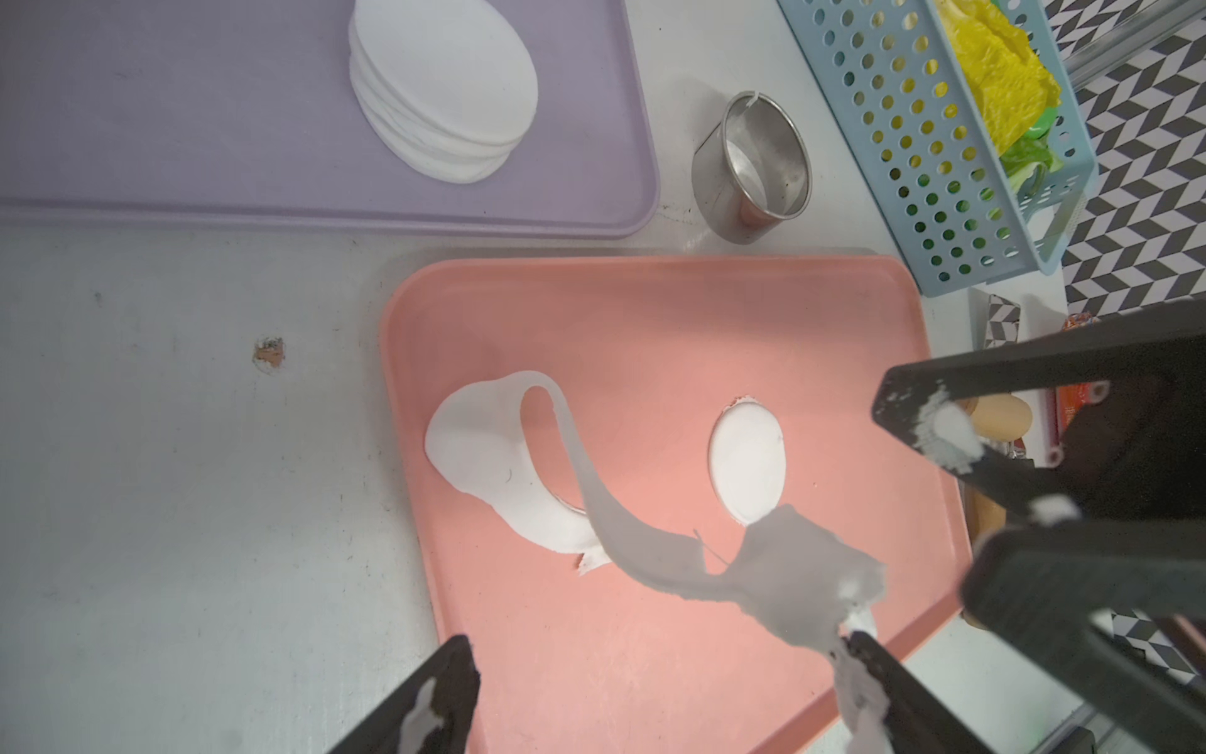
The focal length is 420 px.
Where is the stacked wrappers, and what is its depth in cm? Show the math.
Pixel: (443, 85)
Edges: (353, 92), (537, 92)
Apparent span = 537 - 353 = 184 px
Physical span: about 7.5 cm
Distance = focal length * physical span / apparent span = 420 * 7.5 / 184 = 17.1 cm
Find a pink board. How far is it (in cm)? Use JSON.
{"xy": [652, 327], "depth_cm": 24.8}
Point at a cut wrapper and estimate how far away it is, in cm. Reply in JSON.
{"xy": [747, 461], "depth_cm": 26.5}
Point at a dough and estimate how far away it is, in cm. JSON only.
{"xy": [483, 451], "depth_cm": 19.4}
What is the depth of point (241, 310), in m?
0.161
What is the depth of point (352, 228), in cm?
18.0
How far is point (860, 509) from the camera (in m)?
0.315
